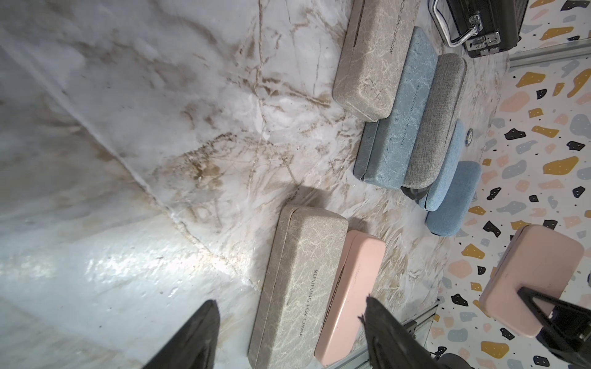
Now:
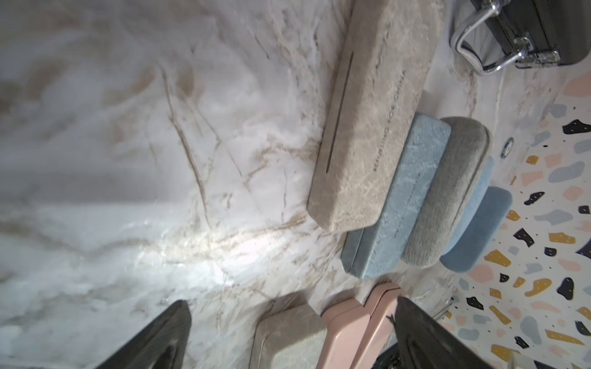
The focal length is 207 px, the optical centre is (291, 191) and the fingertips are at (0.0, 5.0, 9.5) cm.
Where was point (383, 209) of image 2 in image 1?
[394, 105]
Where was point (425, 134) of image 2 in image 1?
[422, 47]
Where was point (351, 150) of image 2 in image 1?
[378, 15]
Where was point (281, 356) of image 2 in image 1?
[310, 226]
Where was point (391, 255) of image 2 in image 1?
[398, 166]
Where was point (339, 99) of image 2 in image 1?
out of view
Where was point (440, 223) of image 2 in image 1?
[437, 134]
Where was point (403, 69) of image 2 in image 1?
out of view
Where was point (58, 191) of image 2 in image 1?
out of view
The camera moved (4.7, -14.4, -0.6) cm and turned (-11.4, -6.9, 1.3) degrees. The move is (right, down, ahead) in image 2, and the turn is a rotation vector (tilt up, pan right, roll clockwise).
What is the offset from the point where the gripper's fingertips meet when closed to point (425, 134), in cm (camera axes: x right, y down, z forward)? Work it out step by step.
In image 1: (422, 47)
Lens distortion: small
With the camera's turn undone = (422, 47) rotated by (11.4, 6.9, -1.3) degrees = (487, -51)
Disparity in y = -51 − 134 = -185 px
Pixels from centre = -51 − 191 = -242 px
Depth = (focal length × move down − pixels from centre × move ahead) ÷ disparity = (207 × (-14.4) − (-242) × (-0.6)) ÷ (-185) = (-2980.8 − 145.2) ÷ (-185) = -3126 ÷ (-185) = 16.9 cm
Right of the camera ≈ 10.9 cm
Down from the camera ≈ -4.4 cm
Offset = (right, down, depth) − fingertips = (10.9, -4.4, 16.9) − (0.0, 5.0, 9.5) = (10.9, -9.4, 7.4) cm
Between the fingers? no
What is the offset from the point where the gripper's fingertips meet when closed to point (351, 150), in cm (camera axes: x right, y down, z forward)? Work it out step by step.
In image 1: (378, 15)
Lens distortion: small
With the camera's turn undone = (378, 15) rotated by (11.4, 6.9, -1.3) degrees = (429, -93)
Disparity in y = -93 − 150 = -243 px
Pixels from centre = -93 − 191 = -284 px
Depth = (focal length × move down − pixels from centre × move ahead) ÷ disparity = (207 × (-14.4) − (-284) × (-0.6)) ÷ (-243) = (-2980.8 − 170.4) ÷ (-243) = -3151.2 ÷ (-243) = 13.0 cm
Right of the camera ≈ 3.8 cm
Down from the camera ≈ -2.4 cm
Offset = (right, down, depth) − fingertips = (3.8, -2.4, 13.0) − (0.0, 5.0, 9.5) = (3.8, -7.4, 3.5) cm
Between the fingers? no
